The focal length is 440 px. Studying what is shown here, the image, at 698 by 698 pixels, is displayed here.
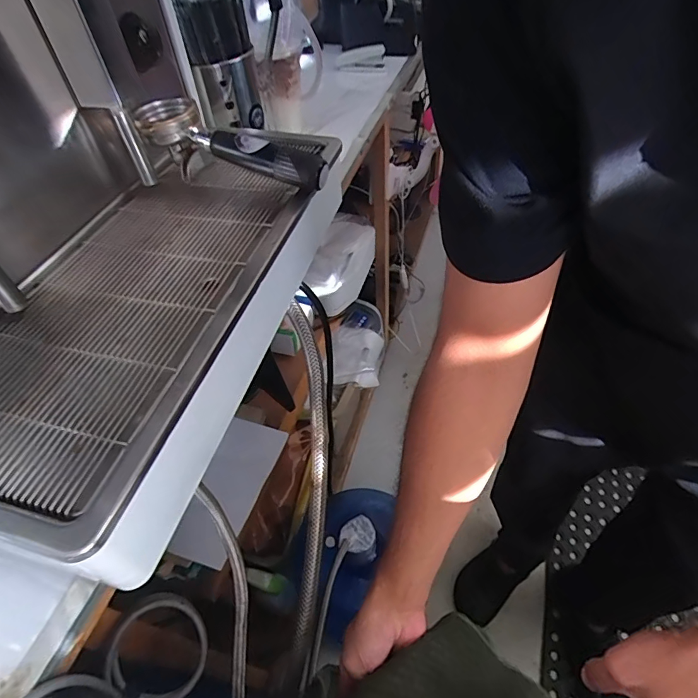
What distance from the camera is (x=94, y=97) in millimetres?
448

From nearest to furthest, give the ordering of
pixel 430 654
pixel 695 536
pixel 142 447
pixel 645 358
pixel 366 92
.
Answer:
pixel 142 447, pixel 430 654, pixel 645 358, pixel 695 536, pixel 366 92

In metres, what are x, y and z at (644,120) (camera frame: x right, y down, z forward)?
(0.123, -0.095, 0.182)

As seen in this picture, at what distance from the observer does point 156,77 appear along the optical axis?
0.49 meters

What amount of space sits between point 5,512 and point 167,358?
0.426 feet

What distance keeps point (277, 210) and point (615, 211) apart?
321mm

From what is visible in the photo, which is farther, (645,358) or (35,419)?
(645,358)

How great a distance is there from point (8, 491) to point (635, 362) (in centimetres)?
59.0

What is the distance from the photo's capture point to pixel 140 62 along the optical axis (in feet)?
1.50

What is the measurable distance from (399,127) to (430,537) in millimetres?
1098

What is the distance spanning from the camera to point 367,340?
1.11 metres

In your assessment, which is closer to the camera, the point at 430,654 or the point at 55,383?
the point at 55,383

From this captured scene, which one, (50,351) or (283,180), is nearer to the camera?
(50,351)

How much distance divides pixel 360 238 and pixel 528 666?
1.00 metres

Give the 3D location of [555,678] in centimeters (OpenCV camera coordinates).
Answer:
(42.8, 68.5, 90.8)

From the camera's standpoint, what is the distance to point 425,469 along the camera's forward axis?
37.3 cm

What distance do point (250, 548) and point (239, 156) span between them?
26.58 inches

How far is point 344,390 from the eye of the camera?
1.04 m

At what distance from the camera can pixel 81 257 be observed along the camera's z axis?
399 mm

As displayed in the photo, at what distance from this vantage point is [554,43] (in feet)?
0.56

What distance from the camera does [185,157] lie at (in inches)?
19.24

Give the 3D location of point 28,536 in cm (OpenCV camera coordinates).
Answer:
(-17.8, 10.4, 24.2)

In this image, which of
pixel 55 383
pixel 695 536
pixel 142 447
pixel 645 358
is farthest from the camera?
pixel 695 536
